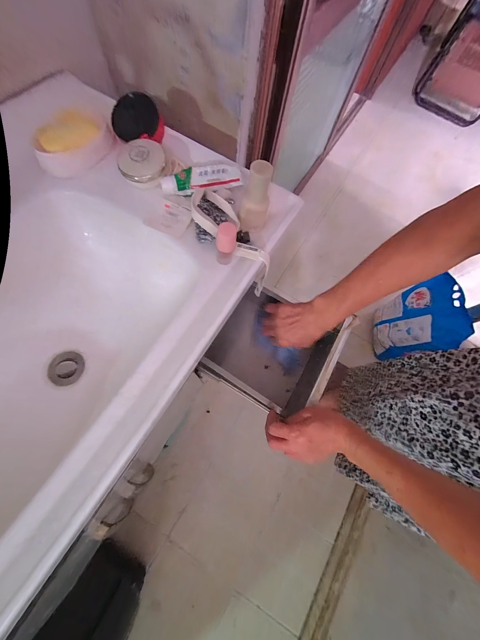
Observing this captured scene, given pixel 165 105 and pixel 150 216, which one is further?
pixel 165 105

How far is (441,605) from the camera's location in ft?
1.71

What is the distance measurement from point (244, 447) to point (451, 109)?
2252 millimetres

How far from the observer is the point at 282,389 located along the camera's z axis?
514 millimetres

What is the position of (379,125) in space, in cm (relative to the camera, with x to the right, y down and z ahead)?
(84.0, -117.4, 144.1)

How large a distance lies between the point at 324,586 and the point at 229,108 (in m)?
1.33

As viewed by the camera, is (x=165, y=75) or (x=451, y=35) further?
(x=451, y=35)

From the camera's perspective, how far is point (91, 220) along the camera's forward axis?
38.1cm

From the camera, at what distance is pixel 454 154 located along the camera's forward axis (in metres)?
1.37

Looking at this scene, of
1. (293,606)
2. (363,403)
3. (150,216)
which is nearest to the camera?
(150,216)

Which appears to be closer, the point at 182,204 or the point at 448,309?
the point at 182,204

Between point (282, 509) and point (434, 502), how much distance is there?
2.694ft

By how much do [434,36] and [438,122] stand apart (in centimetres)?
61.0

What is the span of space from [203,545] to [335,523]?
49.4 centimetres

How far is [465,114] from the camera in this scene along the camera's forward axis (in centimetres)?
147.3

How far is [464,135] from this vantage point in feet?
4.59

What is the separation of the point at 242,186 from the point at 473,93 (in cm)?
193.2

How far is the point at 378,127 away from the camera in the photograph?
143.2 cm

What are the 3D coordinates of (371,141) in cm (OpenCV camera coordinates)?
(76.2, -103.6, 139.2)

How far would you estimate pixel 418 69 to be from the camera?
1.55 meters

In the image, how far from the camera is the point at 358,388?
715 millimetres

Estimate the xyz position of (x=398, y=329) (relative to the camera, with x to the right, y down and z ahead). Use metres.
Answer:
(0.635, 0.036, 0.958)

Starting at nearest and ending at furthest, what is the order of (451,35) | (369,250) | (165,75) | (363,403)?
(165,75) → (363,403) → (369,250) → (451,35)
